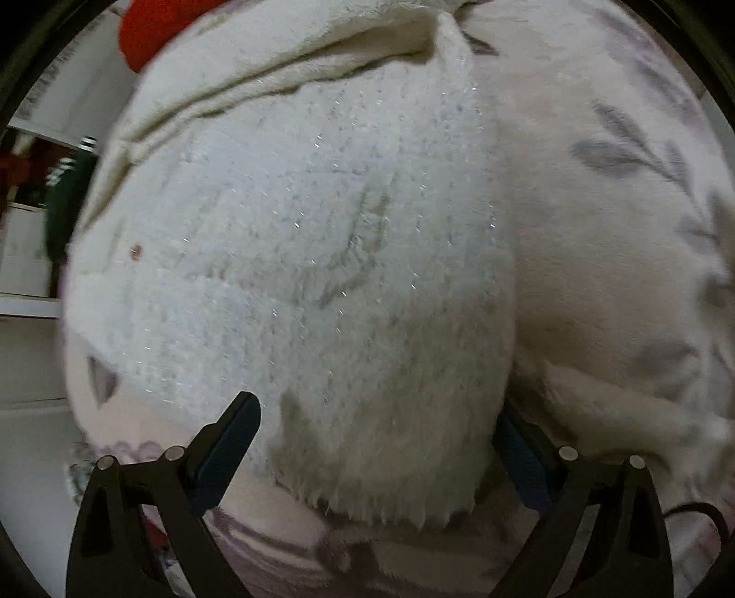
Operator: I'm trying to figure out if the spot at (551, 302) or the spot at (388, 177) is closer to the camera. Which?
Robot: That would be the spot at (551, 302).
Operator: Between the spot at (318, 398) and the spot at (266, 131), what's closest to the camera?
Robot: Closer: the spot at (318, 398)
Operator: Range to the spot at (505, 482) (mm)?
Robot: It's roughly 104 millimeters from the lens.
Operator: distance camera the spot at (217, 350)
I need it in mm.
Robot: 148 millimeters, roughly.
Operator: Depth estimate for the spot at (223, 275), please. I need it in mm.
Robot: Roughly 153 millimeters from the viewpoint.
